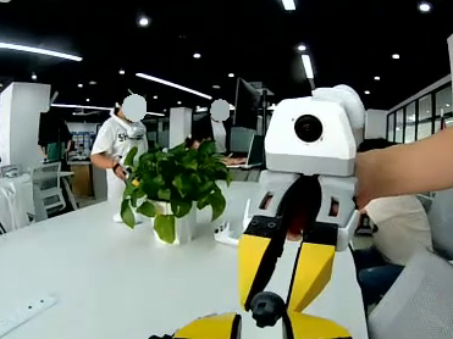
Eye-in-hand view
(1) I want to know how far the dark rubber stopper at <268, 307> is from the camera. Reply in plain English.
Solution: Looking through the camera, the dark rubber stopper at <268, 307> is about 0.119 m away.
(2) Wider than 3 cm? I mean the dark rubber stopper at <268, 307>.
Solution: no
